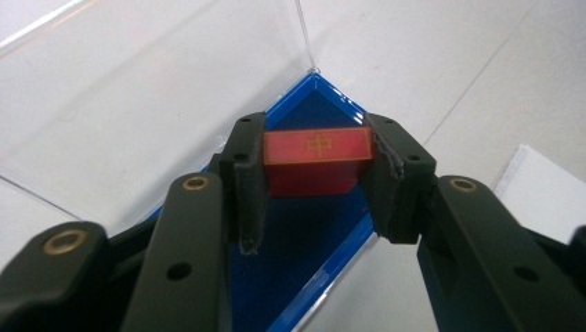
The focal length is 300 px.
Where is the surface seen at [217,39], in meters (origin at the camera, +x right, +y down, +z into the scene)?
(-0.051, -0.086, 0.203)

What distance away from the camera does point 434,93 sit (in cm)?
19.0

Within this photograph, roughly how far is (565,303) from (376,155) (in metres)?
0.058

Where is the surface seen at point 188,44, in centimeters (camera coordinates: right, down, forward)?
(-7.0, -8.2, 20.1)

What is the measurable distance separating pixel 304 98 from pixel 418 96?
75 millimetres

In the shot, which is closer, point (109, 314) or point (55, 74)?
point (109, 314)

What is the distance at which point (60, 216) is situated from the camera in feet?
0.519

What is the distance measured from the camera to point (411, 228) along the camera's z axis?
0.087 meters

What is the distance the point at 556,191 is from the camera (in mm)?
167

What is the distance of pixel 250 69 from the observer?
7.67 inches

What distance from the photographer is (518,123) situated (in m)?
0.183

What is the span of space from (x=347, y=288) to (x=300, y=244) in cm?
3.4

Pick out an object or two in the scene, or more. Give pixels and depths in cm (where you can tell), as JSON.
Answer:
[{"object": "red block", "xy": [317, 158], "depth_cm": 9.7}, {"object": "clear plastic lid", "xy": [137, 104]}, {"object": "blue tray", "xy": [314, 275], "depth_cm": 13.6}]

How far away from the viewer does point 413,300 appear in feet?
0.480

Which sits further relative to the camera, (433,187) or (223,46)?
(223,46)

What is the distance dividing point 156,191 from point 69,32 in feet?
0.450

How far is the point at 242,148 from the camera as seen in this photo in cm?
8.6

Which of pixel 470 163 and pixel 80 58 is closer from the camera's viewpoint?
pixel 470 163
